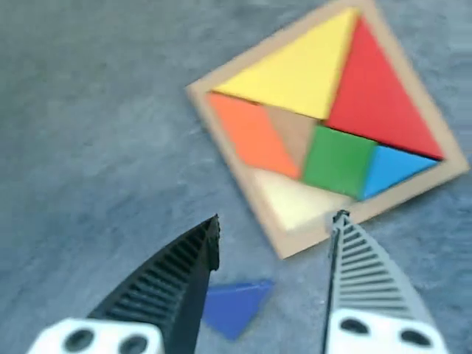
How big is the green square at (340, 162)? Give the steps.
True size ≈ 3.6 cm
Edge pixels: (307, 152), (367, 170)
Apparent size = √((367 - 307)² + (170 - 152)²) = 63 px
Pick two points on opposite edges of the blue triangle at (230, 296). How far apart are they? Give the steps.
True size ≈ 3.0 cm
Edge pixels: (215, 286), (255, 313)
Apparent size = √((255 - 215)² + (313 - 286)²) = 48 px
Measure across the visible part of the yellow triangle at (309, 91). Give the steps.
True size ≈ 5.0 cm
Edge pixels: (283, 47), (326, 118)
Apparent size = √((326 - 283)² + (118 - 47)²) = 83 px
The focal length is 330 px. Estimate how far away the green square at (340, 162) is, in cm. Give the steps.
Distance = focal length × true size / apparent size = 330 × 3.6 / 63 = 18.9 cm
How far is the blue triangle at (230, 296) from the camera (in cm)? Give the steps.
Distance = focal length × true size / apparent size = 330 × 3.0 / 48 = 20.6 cm
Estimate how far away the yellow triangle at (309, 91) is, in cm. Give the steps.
Distance = focal length × true size / apparent size = 330 × 5.0 / 83 = 19.9 cm
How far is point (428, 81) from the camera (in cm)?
20.0
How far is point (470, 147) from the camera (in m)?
0.20
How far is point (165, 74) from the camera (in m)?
0.22
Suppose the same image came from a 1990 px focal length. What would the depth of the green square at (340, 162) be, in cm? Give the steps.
Distance = focal length × true size / apparent size = 1990 × 3.6 / 63 = 113.7 cm
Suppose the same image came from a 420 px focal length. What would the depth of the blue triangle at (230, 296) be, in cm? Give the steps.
Distance = focal length × true size / apparent size = 420 × 3.0 / 48 = 26.2 cm
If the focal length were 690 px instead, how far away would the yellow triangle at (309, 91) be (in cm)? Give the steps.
Distance = focal length × true size / apparent size = 690 × 5.0 / 83 = 41.6 cm
